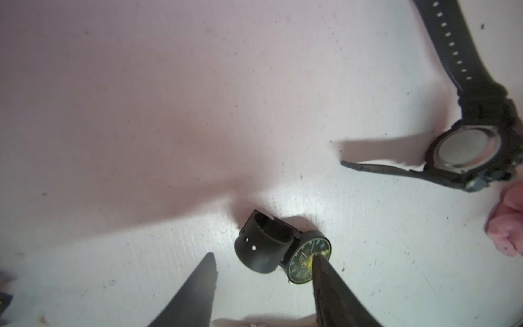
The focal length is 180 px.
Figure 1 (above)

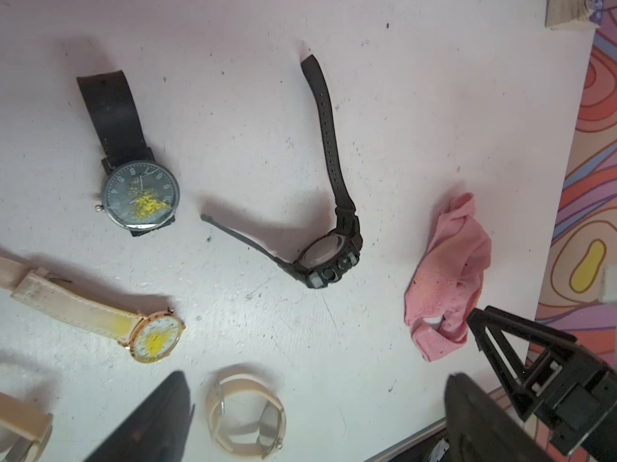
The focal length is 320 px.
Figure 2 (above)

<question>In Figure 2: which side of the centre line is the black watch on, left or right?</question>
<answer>left</answer>
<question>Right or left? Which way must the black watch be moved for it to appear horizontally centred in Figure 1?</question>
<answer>left</answer>
